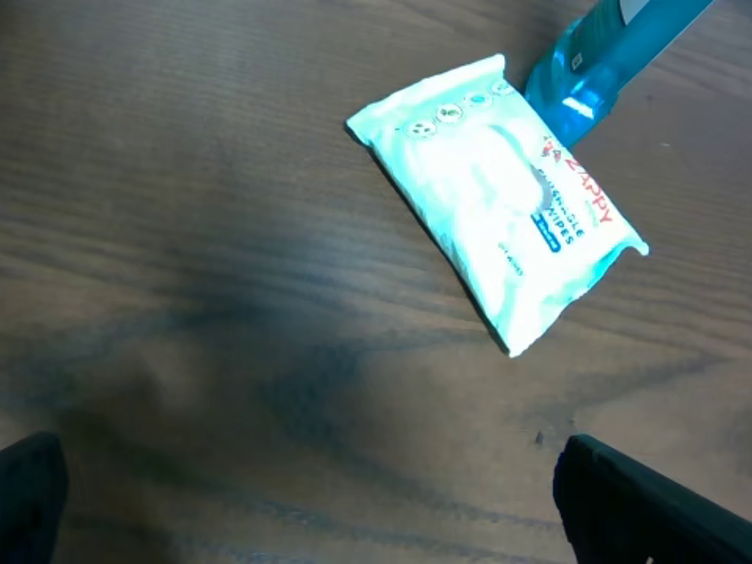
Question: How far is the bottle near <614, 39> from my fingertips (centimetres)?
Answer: Around 22.9 centimeters.

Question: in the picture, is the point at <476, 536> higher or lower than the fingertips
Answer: Lower.

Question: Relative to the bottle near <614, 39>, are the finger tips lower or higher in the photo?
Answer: Lower.

